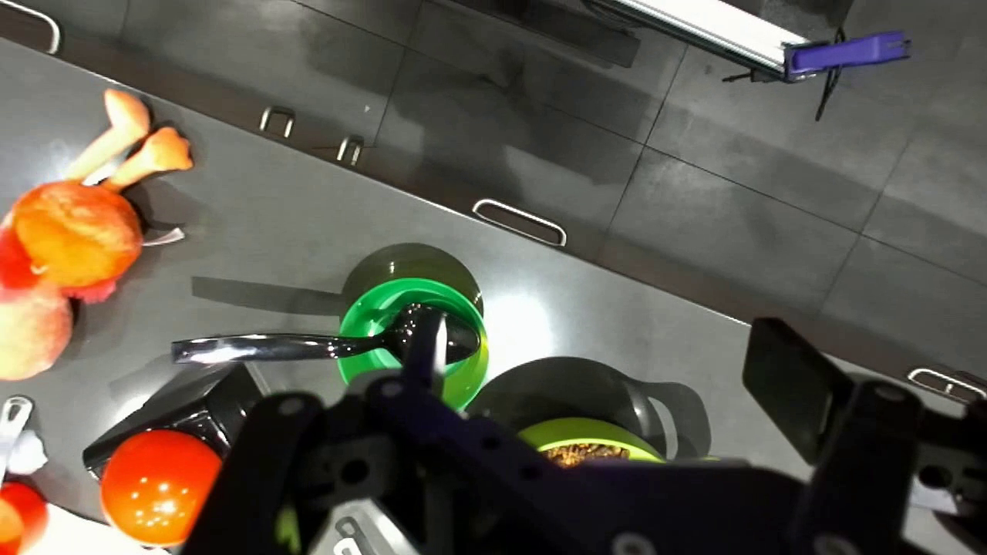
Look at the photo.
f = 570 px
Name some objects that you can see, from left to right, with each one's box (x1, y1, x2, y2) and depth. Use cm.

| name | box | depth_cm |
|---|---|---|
| orange plush toy | [0, 90, 192, 379] | 38.6 |
| red ball | [101, 430, 221, 547] | 38.2 |
| black ladle | [171, 303, 480, 364] | 45.8 |
| green bowl | [338, 278, 489, 409] | 45.8 |
| green bowl | [518, 418, 664, 462] | 43.3 |

